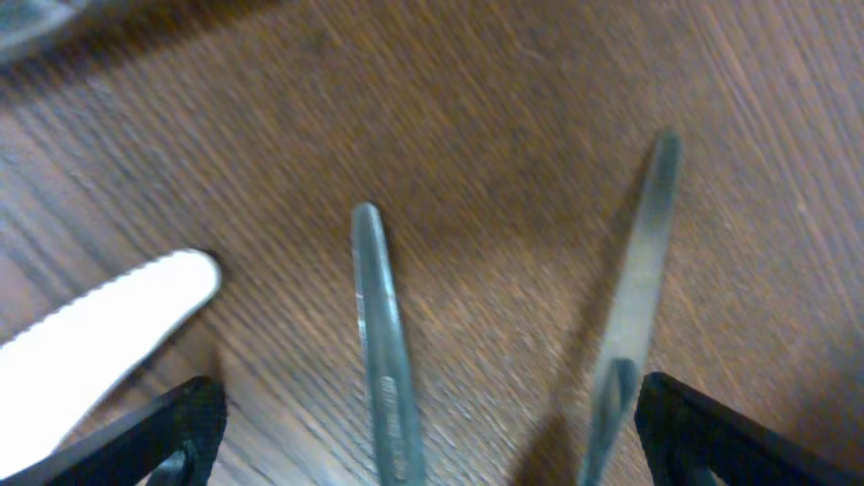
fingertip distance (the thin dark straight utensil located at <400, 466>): 1.1 inches
